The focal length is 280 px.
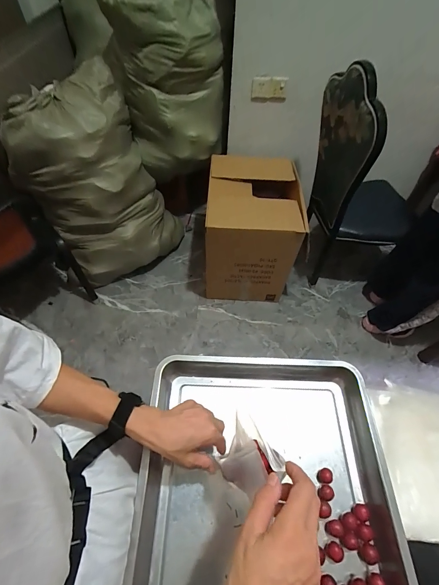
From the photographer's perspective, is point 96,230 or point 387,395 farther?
point 96,230

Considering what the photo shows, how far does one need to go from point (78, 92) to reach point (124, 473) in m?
1.402

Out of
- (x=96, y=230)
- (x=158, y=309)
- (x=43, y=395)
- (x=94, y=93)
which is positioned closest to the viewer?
(x=43, y=395)

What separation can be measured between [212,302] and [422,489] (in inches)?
52.19

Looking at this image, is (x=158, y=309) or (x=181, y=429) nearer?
(x=181, y=429)

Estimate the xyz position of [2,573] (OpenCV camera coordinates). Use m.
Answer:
(-0.165, 0.213, 0.212)

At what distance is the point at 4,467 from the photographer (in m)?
0.211

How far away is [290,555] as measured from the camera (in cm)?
23.4

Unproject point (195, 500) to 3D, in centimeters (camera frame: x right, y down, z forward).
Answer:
(-3.9, 33.9, 45.4)

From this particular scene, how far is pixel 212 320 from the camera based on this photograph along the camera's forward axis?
5.293 feet

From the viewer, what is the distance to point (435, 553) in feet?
1.301

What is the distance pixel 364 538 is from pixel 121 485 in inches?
14.69

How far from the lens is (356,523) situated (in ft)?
1.409

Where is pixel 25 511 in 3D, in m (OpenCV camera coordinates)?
(-0.161, 0.181, 0.231)

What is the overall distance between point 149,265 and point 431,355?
1.719 m

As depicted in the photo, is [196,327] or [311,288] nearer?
[196,327]

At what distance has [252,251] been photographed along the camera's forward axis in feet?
4.437

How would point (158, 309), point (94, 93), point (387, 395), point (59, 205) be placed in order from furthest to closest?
1. point (158, 309)
2. point (59, 205)
3. point (94, 93)
4. point (387, 395)

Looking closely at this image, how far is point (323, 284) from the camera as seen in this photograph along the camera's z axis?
1828 mm

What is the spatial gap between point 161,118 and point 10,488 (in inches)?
61.83

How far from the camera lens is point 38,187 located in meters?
1.292

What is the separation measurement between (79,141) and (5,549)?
1.298 meters

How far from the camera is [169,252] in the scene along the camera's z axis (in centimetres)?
194.0
